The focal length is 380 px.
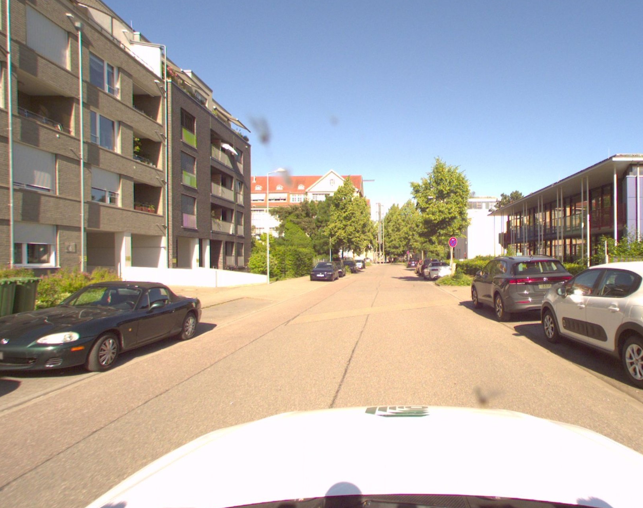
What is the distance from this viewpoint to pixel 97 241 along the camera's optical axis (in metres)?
27.5

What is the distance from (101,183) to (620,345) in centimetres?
2354

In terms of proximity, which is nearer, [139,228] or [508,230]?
[139,228]

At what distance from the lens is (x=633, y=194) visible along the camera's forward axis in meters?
18.9

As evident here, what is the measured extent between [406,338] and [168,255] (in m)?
22.9

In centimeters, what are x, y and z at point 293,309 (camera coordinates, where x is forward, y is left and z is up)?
(1306, 79, -181)

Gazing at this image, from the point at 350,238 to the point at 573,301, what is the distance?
112ft

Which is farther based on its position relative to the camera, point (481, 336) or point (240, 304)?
point (240, 304)

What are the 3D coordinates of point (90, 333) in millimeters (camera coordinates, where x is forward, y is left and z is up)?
(6090, 3143, -1117)

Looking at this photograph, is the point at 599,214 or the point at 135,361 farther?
the point at 599,214

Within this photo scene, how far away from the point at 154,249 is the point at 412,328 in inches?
882

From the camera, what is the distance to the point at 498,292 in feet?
30.8

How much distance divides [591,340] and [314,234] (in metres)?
51.0

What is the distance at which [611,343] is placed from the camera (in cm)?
453

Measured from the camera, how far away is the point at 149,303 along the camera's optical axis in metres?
8.07

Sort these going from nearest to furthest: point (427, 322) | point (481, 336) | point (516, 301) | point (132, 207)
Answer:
point (481, 336), point (516, 301), point (427, 322), point (132, 207)

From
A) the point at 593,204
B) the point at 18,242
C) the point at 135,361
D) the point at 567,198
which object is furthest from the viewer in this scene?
the point at 567,198

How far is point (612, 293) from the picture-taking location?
4.36 metres

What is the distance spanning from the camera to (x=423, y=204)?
2300 centimetres

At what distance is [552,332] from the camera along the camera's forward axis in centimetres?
636

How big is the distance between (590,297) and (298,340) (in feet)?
17.2

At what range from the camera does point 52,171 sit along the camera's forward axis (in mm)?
19261

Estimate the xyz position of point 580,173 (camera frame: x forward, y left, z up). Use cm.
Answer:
(2229, -1675, 518)
